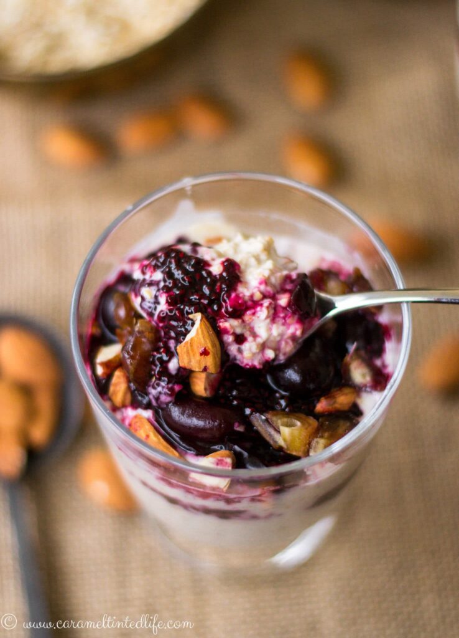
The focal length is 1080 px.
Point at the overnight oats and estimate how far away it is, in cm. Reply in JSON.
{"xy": [235, 382], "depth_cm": 25.6}
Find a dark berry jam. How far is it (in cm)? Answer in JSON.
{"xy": [236, 386], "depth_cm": 25.5}
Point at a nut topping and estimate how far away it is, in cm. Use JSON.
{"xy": [199, 347], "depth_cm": 24.6}
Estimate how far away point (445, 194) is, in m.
0.37
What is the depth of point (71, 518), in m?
0.31
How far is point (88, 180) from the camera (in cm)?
37.1
